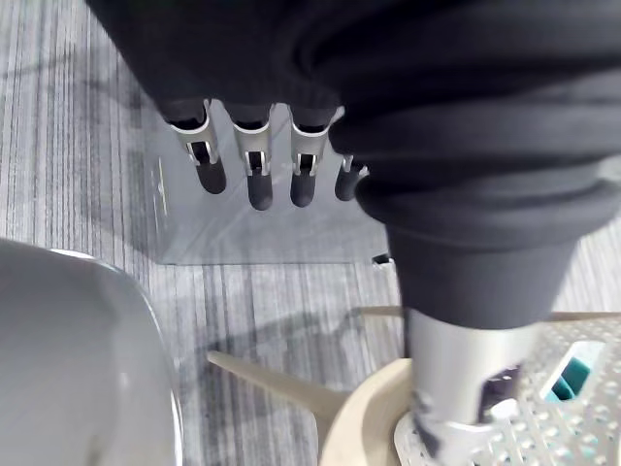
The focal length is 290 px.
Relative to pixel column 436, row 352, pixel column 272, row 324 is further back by 519 millimetres.
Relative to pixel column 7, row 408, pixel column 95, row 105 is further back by 419 millimetres.
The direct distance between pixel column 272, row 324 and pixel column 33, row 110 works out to 563 millimetres.
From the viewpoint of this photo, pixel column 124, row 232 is 516 millimetres away.
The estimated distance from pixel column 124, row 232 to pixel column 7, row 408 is 459 millimetres.
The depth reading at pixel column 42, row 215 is 469 millimetres.
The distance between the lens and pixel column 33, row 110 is 491 millimetres.
